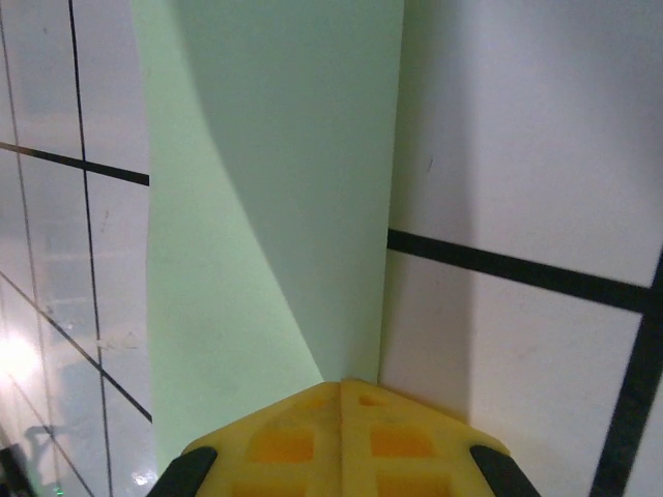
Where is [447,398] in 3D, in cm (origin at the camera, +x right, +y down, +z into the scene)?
(2.2, 2.8, 7.8)

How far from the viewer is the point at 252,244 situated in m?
0.107

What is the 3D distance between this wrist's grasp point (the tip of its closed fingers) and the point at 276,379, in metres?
0.024

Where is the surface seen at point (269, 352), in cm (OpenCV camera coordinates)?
(-1.6, 2.7, 11.0)

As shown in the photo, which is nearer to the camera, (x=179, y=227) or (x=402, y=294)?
(x=402, y=294)

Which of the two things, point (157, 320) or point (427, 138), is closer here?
point (427, 138)

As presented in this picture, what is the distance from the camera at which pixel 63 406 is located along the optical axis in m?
0.260

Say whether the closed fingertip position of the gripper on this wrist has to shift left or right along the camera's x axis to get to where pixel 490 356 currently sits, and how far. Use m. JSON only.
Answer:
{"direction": "right", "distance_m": 0.026}

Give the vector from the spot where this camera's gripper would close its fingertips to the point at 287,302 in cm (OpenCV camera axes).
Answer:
(-1.3, -2.2, 0.9)

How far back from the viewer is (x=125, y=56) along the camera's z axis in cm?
13.8

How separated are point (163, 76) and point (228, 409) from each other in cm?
10.5

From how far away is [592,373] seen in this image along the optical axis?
6.1 cm

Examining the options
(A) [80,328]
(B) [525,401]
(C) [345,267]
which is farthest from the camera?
(A) [80,328]

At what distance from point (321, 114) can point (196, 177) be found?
50mm

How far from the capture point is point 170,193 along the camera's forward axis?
130 mm

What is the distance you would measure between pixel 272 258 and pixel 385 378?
4.0cm

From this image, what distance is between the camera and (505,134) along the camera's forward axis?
0.210ft

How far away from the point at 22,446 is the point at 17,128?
0.303 meters

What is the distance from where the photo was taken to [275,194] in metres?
0.099

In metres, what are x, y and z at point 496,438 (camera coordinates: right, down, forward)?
(0.030, 0.033, 0.073)

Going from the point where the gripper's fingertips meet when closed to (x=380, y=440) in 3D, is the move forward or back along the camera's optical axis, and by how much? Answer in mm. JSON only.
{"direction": "back", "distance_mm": 22}

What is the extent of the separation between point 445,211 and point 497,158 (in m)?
0.012

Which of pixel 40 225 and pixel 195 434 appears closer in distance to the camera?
pixel 195 434

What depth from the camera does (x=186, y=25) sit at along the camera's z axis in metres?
0.112

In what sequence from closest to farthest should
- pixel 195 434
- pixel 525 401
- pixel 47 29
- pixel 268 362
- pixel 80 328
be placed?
1. pixel 525 401
2. pixel 268 362
3. pixel 195 434
4. pixel 47 29
5. pixel 80 328

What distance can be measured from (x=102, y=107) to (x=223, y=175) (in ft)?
0.268

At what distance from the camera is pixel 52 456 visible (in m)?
0.301
